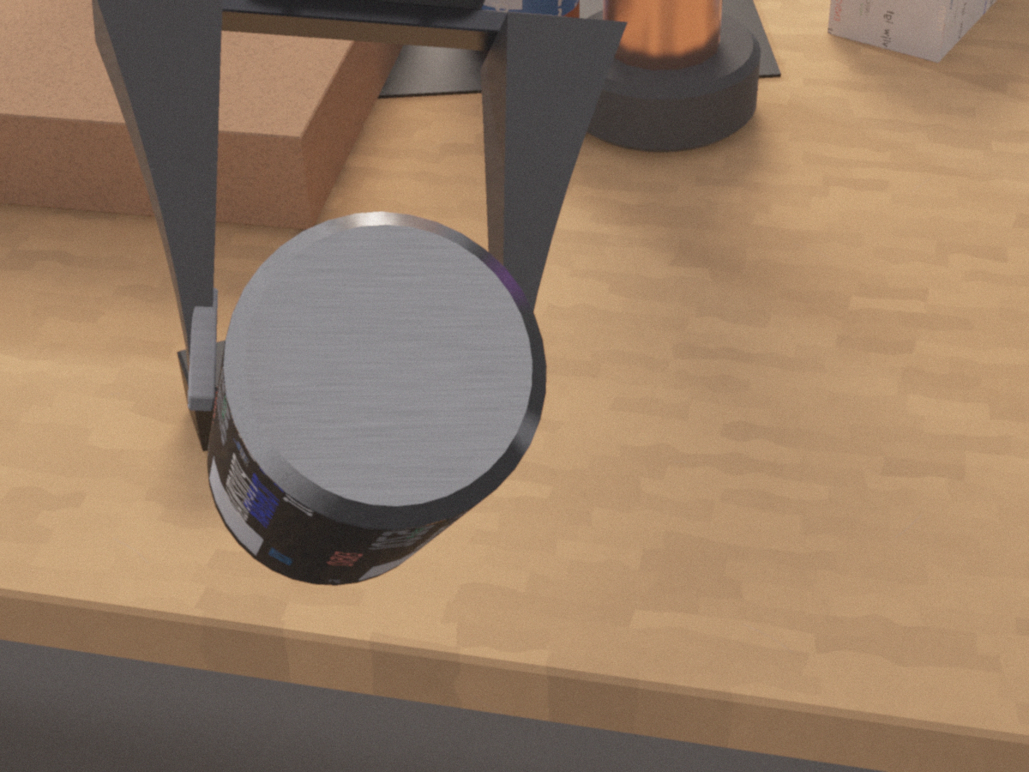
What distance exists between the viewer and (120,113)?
727mm

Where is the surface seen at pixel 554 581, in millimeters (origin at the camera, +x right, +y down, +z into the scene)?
(14, 68, 572)

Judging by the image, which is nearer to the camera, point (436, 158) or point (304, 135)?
point (304, 135)

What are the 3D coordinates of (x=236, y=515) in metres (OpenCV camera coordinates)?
(-0.068, 0.032, 0.398)

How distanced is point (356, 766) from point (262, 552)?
3.626 feet

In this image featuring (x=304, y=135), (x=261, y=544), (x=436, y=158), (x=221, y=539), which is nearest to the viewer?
(x=261, y=544)

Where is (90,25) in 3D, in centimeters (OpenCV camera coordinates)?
(-20.5, -17.5, 79.3)

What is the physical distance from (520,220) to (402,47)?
0.498 m

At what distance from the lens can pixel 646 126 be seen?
0.770 m

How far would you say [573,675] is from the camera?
54.1 centimetres

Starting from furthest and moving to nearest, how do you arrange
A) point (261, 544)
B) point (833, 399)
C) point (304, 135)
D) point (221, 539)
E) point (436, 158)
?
point (436, 158) → point (304, 135) → point (833, 399) → point (221, 539) → point (261, 544)

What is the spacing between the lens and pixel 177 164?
1.245 ft

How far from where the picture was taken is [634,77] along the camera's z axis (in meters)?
0.768

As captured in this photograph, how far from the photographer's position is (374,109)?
825 mm

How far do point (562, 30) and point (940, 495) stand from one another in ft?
0.909

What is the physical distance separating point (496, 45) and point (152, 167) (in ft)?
0.304

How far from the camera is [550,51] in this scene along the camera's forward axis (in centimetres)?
40.0

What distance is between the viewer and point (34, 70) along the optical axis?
2.492ft

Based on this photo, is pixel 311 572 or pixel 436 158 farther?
pixel 436 158

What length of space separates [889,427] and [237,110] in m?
0.316

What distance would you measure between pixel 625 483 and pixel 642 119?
22.7cm

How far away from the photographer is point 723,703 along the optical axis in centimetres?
53.3
